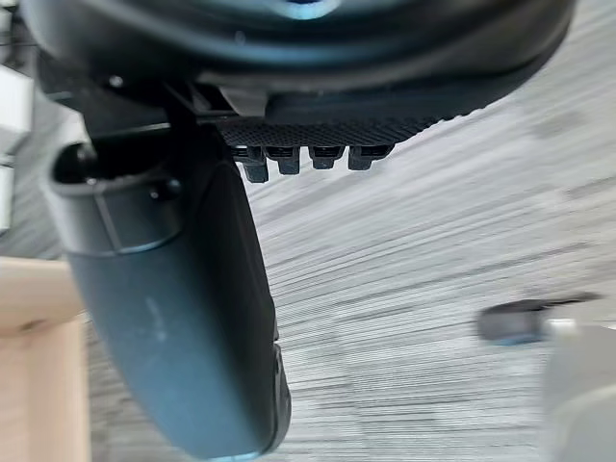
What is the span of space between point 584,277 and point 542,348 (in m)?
0.131

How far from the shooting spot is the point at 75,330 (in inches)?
42.77

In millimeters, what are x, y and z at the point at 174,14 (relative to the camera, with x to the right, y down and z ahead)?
(-20, -32, 42)

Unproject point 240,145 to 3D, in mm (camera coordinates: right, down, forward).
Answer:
(-21, -26, 84)

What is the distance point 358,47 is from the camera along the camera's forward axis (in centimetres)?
4.7

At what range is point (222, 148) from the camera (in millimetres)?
69

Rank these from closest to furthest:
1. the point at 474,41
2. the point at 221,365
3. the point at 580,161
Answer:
the point at 474,41 < the point at 221,365 < the point at 580,161

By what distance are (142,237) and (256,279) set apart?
3.3cm

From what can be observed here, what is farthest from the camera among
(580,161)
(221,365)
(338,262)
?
(338,262)

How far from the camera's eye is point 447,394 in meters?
0.519

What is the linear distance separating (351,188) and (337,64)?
638 mm

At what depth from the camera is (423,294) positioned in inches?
22.25

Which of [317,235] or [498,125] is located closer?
[498,125]

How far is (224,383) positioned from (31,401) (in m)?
1.351

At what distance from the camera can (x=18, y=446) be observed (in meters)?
0.977

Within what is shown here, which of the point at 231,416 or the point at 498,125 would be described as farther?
the point at 498,125

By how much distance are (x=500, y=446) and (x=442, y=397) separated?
106 millimetres

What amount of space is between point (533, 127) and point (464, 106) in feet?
1.992

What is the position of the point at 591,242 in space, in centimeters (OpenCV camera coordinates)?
(44.2, 1.3, 45.5)

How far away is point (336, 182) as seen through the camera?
2.294 feet

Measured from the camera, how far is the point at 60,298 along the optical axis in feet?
3.136

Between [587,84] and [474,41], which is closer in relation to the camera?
[474,41]

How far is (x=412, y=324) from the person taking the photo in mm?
568
